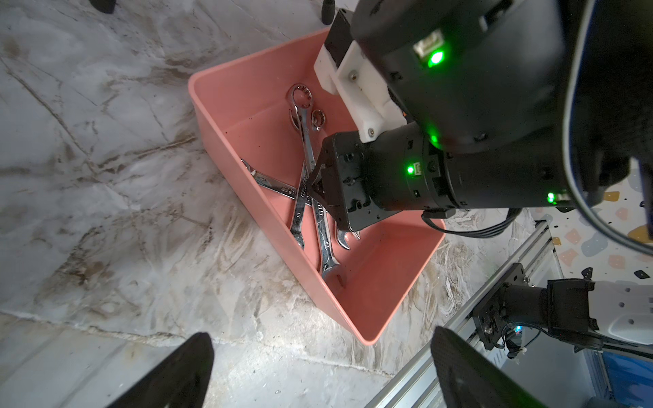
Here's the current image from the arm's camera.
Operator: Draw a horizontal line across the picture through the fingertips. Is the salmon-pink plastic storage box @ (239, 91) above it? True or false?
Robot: True.
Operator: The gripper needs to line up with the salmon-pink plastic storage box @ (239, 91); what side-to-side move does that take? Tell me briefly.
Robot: Probably 7.0 cm to the left.
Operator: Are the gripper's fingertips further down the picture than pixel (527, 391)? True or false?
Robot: False.
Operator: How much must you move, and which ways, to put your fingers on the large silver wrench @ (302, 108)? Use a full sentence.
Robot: 2.3 cm to the left, 6.9 cm up and 21.9 cm forward to get there.
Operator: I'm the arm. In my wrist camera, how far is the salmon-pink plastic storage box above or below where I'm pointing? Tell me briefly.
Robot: A correction of 8.6 cm up.
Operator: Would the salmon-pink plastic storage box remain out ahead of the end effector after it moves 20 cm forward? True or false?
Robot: false
